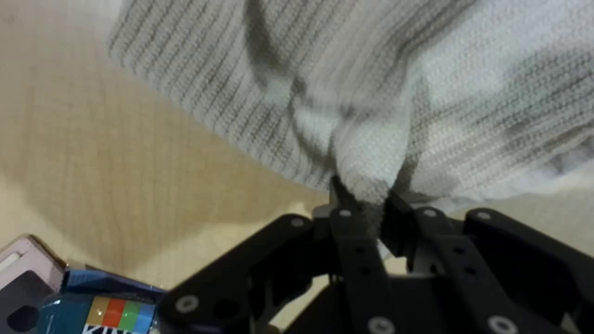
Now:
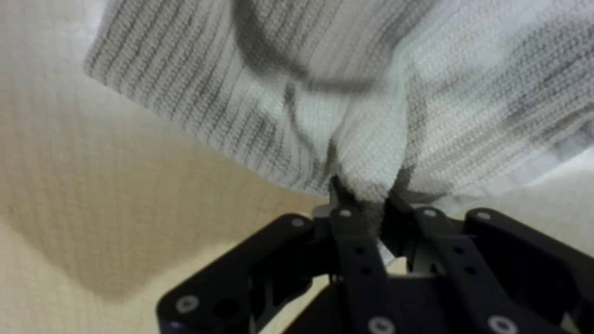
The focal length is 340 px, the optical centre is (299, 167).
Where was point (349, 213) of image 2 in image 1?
on the gripper
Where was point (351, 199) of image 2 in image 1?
on the gripper
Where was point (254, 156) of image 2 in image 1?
moved
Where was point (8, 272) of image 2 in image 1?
[78, 27]
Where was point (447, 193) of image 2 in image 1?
moved
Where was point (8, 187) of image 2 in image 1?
out of view
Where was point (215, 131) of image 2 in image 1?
moved
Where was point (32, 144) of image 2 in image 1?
out of view
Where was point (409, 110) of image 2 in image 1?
moved
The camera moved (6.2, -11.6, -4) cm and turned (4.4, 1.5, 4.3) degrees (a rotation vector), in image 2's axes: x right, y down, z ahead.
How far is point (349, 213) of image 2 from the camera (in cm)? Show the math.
In image 1: it moves with the camera, so can't triangulate
Depth ≈ 12.8 cm
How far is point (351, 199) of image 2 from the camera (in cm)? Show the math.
In image 1: it moves with the camera, so can't triangulate
Depth ≈ 14.6 cm
